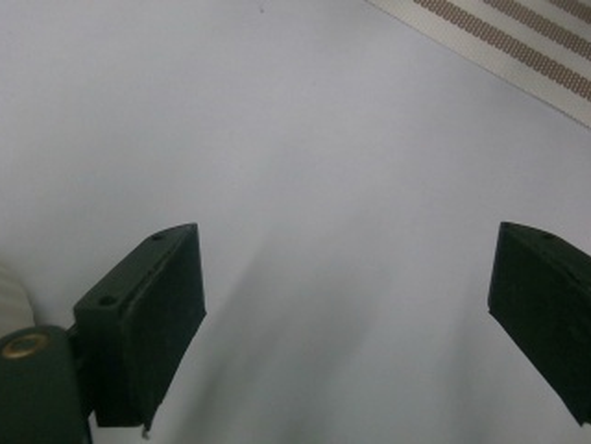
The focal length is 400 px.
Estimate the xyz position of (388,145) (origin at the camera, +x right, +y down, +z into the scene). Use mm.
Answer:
(37, -30, 158)

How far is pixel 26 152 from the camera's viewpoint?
0.474ft

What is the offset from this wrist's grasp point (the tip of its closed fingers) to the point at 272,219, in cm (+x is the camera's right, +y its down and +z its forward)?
(-2.1, -0.9, 3.0)

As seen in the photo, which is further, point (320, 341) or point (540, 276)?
point (320, 341)

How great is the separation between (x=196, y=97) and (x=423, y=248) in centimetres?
10.4

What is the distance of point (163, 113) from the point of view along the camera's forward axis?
0.154 metres

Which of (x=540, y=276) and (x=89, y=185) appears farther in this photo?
(x=89, y=185)

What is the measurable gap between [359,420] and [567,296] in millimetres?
85

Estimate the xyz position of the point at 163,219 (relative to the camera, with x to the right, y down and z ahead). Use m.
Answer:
(-0.046, -0.001, 0.140)

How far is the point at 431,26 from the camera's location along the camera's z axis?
0.180 m

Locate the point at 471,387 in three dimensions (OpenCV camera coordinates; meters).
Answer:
(0.058, 0.055, 0.130)

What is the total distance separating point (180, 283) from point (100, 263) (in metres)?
0.061

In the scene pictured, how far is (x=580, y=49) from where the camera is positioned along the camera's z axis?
7.26 inches

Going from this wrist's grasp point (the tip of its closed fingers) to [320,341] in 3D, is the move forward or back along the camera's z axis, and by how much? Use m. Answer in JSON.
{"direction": "forward", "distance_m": 0.018}

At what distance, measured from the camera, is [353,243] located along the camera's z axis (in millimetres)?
143

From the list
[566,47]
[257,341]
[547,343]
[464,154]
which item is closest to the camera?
[547,343]

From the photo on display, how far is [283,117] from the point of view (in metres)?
0.158

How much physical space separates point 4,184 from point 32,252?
28 millimetres

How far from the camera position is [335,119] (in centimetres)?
16.0

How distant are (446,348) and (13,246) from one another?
0.147 meters

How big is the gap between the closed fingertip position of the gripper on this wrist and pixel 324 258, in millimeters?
28

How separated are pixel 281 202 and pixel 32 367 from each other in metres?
0.096

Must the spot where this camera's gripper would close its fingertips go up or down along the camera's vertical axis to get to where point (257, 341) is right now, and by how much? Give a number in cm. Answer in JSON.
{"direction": "down", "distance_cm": 3.1}

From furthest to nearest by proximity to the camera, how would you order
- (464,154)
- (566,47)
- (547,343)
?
(566,47) → (464,154) → (547,343)

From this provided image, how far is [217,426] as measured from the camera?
0.395 ft

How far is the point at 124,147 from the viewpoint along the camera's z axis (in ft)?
0.486

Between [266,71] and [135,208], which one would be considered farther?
[266,71]
